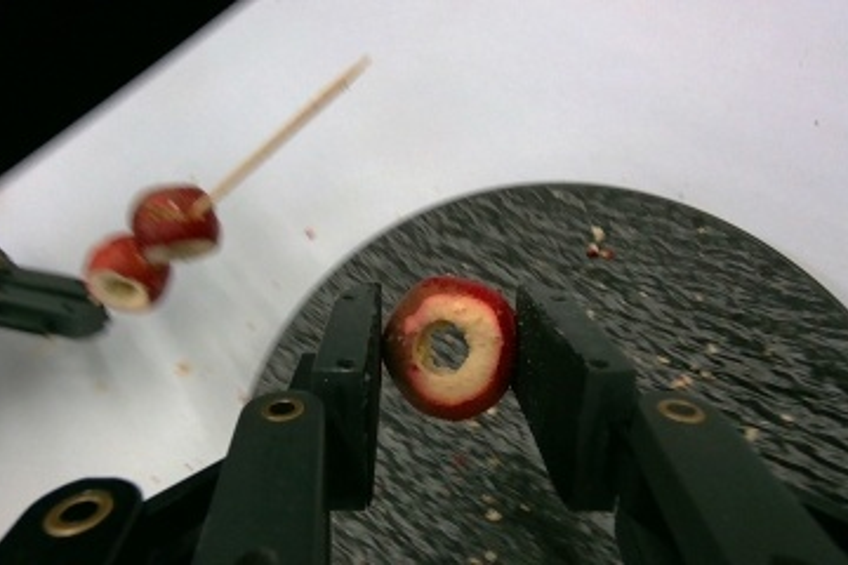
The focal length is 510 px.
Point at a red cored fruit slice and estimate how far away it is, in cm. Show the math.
Position in the image: (448, 304)
Endpoints: (435, 414), (462, 278)
Size in pixels = √((462 - 435)² + (414 - 278)²) = 139 px
Real size ≈ 2.9 cm
Distance = focal length × real size / size in pixels = 510 × 2.9 / 139 = 10.6 cm
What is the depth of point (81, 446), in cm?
24.6
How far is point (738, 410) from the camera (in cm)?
15.5
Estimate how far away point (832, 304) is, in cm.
15.3
